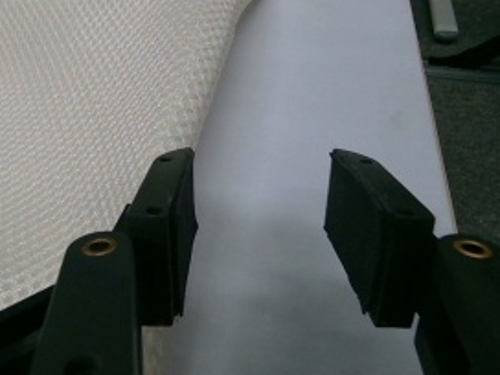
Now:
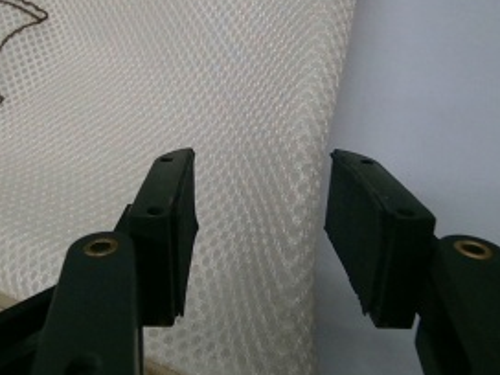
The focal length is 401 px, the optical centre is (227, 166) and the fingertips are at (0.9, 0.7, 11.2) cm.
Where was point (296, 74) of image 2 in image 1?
[160, 94]
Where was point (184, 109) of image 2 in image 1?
[57, 134]
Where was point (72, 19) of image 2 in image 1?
out of view
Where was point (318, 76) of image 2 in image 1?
[180, 95]
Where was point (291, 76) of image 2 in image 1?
[155, 96]
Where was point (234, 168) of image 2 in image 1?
[98, 189]
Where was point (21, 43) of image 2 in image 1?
out of view
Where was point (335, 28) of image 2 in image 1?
[202, 53]
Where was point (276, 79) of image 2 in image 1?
[143, 100]
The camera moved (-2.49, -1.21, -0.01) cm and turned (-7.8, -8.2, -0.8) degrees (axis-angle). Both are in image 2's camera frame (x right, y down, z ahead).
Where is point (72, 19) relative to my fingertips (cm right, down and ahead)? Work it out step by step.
Match in image 1: out of view, so can't triangulate
Depth ≈ 21.4 cm
Right of the camera = (x − centre x) × depth / focal length = (72 − 227) × 21.4 / 401 = -8.3 cm
Down from the camera = (y − centre y) × depth / focal length = (19 − 166) × 21.4 / 401 = -7.8 cm
From the fingertips = (right, down, depth) − fingertips = (-8.3, -7.8, 21.4) − (0.9, 0.7, 11.2) = (-9.2, -8.5, 10.2) cm
Would the fingertips close on that exact spot? no
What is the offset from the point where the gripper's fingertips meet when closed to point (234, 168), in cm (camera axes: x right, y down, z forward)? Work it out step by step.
Match in image 1: (98, 189)
Lens distortion: small
Corrected for the turn = (98, 189) rotated by (7.8, 8.2, 0.8) degrees = (159, 133)
Parallax in x = 159 − 234 = -75 px
Pixels from centre = 159 − 227 = -68 px
Depth = (focal length × move right − pixels from centre × move ahead) / parallax = (401 × (-2.49) − (-68) × (-0.01)) / (-75) = (-998.49 − 0.68) / (-75) = -999.17 / (-75) = 13.3 cm
Right of the camera = (x − centre x) × depth / focal length = (234 − 227) × 13.3 / 401 = 0.2 cm
Down from the camera = (y − centre y) × depth / focal length = (168 − 166) × 13.3 / 401 = 0.1 cm
From the fingertips = (right, down, depth) − fingertips = (0.2, 0.1, 13.3) − (0.9, 0.7, 11.2) = (-0.7, -0.6, 2.1) cm
Would the fingertips close on that exact spot? no
